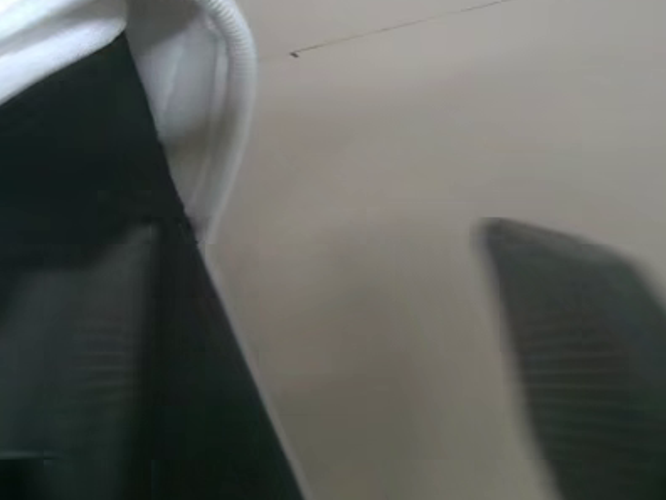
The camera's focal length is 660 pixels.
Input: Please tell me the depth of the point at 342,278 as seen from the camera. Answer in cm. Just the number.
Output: 13.3
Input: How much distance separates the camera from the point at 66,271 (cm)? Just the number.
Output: 8.2
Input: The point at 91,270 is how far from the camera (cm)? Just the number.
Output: 8.2
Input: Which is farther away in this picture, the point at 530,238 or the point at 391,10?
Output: point at 391,10
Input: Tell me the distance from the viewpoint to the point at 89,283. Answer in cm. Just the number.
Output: 8.0
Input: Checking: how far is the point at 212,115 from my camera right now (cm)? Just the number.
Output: 11.3
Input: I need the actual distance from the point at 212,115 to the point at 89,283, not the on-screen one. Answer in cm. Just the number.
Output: 4.4
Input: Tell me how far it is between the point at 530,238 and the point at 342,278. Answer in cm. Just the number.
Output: 4.7
